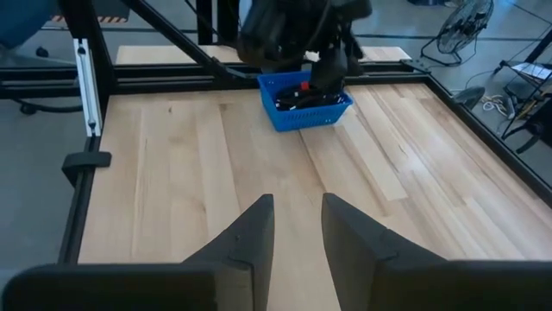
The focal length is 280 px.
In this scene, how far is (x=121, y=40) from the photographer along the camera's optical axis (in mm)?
2149

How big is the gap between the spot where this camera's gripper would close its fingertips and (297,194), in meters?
0.32

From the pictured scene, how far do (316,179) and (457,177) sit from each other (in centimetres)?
26.3

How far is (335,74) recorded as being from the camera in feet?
1.25

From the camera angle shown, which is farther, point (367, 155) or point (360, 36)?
point (360, 36)

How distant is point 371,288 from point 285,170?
0.39 m

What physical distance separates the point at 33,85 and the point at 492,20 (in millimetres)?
4925

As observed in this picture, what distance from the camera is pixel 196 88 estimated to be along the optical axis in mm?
557

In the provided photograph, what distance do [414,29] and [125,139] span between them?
11.999 feet

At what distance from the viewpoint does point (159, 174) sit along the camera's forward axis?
1.363ft

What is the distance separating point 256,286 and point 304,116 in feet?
1.49

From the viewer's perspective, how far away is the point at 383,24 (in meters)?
3.23

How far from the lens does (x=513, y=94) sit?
235.1 centimetres

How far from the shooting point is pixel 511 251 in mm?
408

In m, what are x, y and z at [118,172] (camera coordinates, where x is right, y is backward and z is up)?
(-0.228, -0.410, -0.022)

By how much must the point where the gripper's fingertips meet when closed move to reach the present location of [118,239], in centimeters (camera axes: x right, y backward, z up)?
(-20.3, -23.5, -8.3)

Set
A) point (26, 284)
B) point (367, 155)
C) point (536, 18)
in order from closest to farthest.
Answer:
1. point (26, 284)
2. point (367, 155)
3. point (536, 18)

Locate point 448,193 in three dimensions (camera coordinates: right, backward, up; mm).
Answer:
(294, -469, -60)

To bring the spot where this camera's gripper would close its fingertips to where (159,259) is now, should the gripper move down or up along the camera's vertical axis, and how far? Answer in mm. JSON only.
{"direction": "down", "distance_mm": 104}

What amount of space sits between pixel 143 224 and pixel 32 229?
1.17 meters

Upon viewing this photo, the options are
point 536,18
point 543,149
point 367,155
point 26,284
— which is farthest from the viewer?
point 536,18

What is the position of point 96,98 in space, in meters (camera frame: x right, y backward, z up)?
(-0.290, -0.454, 0.097)

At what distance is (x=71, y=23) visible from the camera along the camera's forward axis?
0.42m

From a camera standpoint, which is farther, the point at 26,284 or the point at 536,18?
the point at 536,18

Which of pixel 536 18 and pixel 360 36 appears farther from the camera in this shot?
pixel 536 18

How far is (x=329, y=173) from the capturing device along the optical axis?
462mm

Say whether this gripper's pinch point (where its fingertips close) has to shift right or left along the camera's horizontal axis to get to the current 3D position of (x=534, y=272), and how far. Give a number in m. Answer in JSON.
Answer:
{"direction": "right", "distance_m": 0.022}
